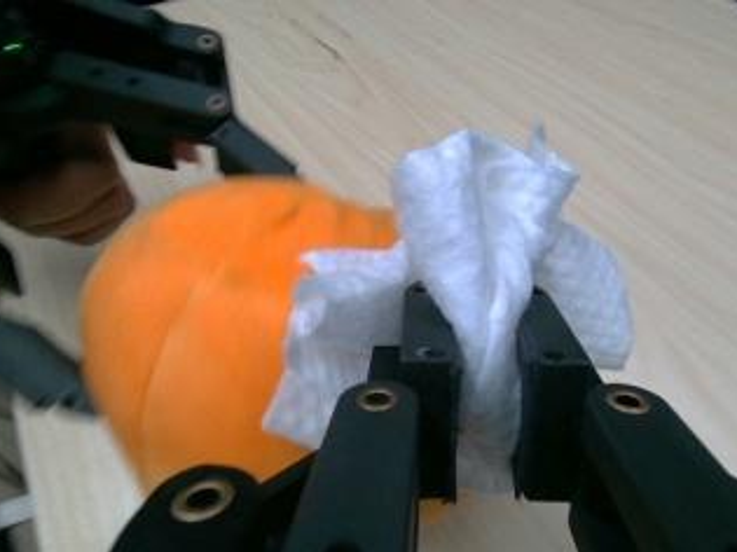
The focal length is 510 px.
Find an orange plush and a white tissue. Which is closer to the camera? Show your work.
Orange plush: at (195, 274), depth ≈ 12.4 cm
White tissue: at (492, 244), depth ≈ 9.5 cm
Comparison: 9.5 < 12.4
Answer: white tissue
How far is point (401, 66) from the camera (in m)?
0.397
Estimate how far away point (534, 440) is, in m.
0.075
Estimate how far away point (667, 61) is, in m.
0.391
